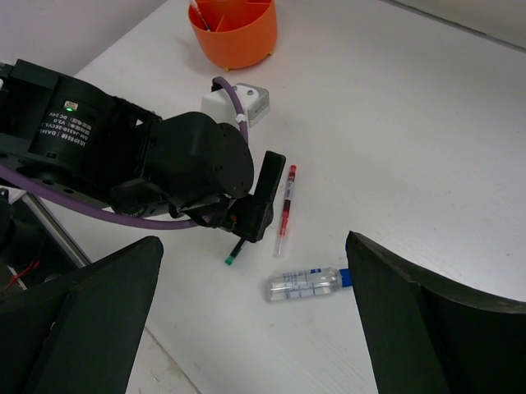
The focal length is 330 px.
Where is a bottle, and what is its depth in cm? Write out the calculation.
Pixel: (311, 282)
Opposite edges: (307, 270), (310, 295)
Size in pixels = √((310 − 307)² + (295 − 270)²) = 25 px
Actual size ≈ 3.2 cm
Distance from the camera = focal length × actual size ÷ size in pixels = 330 × 3.2 ÷ 25 = 42.2 cm
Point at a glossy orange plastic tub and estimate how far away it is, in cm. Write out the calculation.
Pixel: (240, 38)
Opposite edges: (196, 34), (276, 34)
Size in pixels = 276 − 196 = 80 px
Actual size ≈ 14.0 cm
Distance from the camera = focal length × actual size ÷ size in pixels = 330 × 14.0 ÷ 80 = 57.8 cm
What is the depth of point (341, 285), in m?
0.39
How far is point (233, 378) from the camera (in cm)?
38.8
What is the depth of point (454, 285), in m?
0.09
